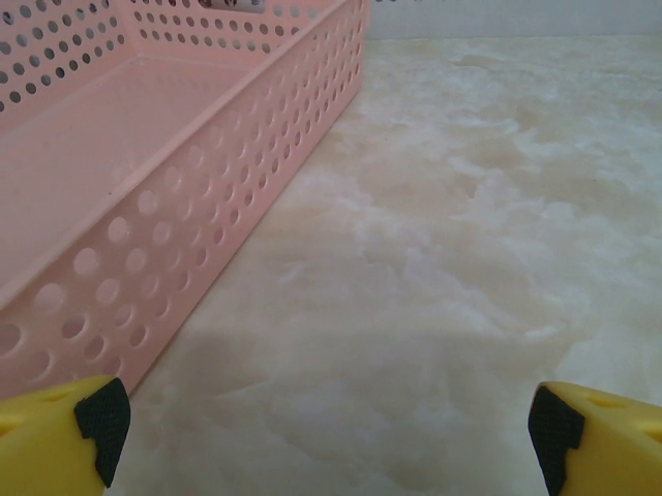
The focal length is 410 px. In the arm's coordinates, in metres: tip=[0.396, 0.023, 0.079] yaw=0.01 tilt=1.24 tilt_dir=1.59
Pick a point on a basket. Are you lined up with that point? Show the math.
Basket: at (159, 119)
Where the gripper would land, going straight down: (330, 483)
Error right in the picture ≈ -0.133 m
Error up in the picture ≈ 0.249 m
Picture right, in the arm's axes = (cos(yaw), sin(yaw)) = (cos(0.01), sin(0.01)) = (1.000, 0.010)
Picture up, in the arm's axes = (-sin(yaw), cos(yaw)) = (-0.010, 1.000)
Move = error right × picture right + error up × picture up = -0.133 × (1.000, 0.010) + 0.249 × (-0.010, 1.000) = (-0.135, 0.248) m
New position = tip + move = (0.396, 0.023) + (-0.135, 0.248) = (0.261, 0.271) m
Distance to move = √((-0.135)² + 0.248²) = 0.282 m
Lined up (within 0.02 m)? 0.282 ≥ 0.02, so no
